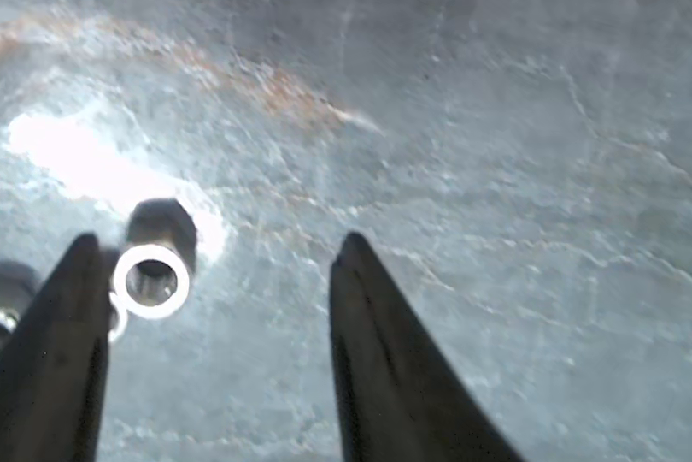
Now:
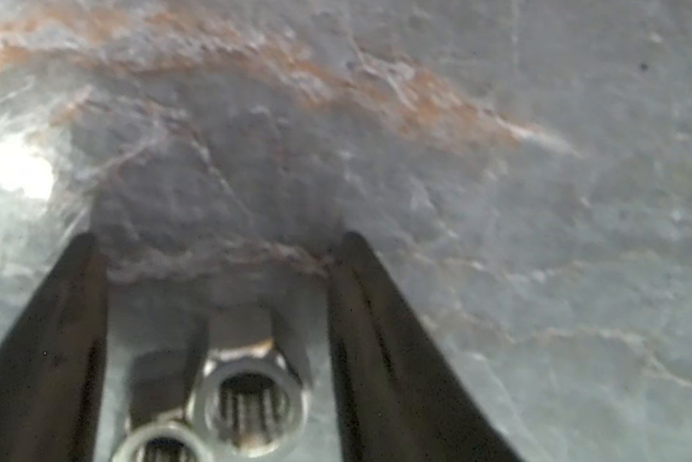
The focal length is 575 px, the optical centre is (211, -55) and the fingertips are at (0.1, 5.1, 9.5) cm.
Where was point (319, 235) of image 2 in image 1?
[207, 175]
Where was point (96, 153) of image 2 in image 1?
[60, 112]
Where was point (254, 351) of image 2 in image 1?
[159, 247]
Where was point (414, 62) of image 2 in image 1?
[274, 65]
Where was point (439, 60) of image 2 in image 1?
[290, 64]
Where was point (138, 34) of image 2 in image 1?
[91, 35]
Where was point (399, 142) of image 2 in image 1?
[262, 116]
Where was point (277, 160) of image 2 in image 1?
[181, 123]
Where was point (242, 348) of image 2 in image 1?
[151, 244]
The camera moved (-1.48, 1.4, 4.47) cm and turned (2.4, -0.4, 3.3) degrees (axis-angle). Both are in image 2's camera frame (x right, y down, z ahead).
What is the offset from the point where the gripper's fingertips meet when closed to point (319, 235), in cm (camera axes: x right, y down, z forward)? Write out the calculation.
Match in image 1: (207, 175)
Lens distortion: small
Corrected for the turn = (207, 175) rotated by (-2.4, 0.4, -3.3) degrees = (225, 203)
Disparity in x = 225 − 319 = -94 px
Pixels from centre = 225 − 211 = 14 px
Depth = (focal length × move right − pixels from centre × move ahead) ÷ disparity = (575 × (-1.48) − 14 × 4.47) ÷ (-94) = (-851 − 62.58) ÷ (-94) = -913.58 ÷ (-94) = 9.7 cm
Right of the camera ≈ 1.8 cm
Down from the camera ≈ 4.6 cm
From the fingertips = (right, down, depth) − fingertips = (1.8, 4.6, 9.7) − (0.1, 5.1, 9.5) = (1.7, -0.5, 0.2) cm
Between the fingers? yes
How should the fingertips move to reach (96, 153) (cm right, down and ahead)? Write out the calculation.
Match in image 1: (60, 112)
Lens distortion: small, but non-square pixels can throw off triangulation
Depth by eye ≈ 9.2 cm
Right of the camera ≈ -1.9 cm
Down from the camera ≈ 3.1 cm
From the fingertips = (right, down, depth) − fingertips = (-1.9, 3.1, 9.2) − (0.1, 5.1, 9.5) = (-2.0, -2.0, -0.3) cm
Between the fingers? no
